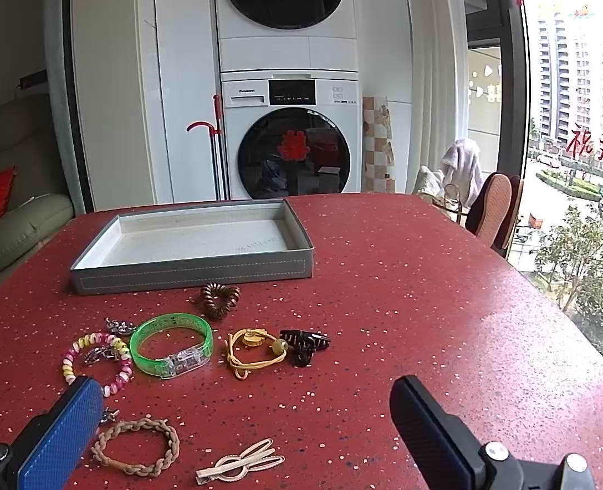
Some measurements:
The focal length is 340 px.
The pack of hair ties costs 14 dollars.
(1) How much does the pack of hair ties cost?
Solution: 14 dollars
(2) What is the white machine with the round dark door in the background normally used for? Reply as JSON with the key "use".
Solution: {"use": "washing clothes"}
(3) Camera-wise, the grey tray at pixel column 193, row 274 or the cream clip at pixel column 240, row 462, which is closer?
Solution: The cream clip
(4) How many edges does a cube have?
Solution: 12 edges
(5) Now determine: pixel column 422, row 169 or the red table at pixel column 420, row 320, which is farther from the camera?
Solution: Pixel column 422, row 169
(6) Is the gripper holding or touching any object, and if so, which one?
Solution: The gripper isn't holding anything; its jaws are open and empty.
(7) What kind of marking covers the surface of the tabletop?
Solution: Small light and dark speckles
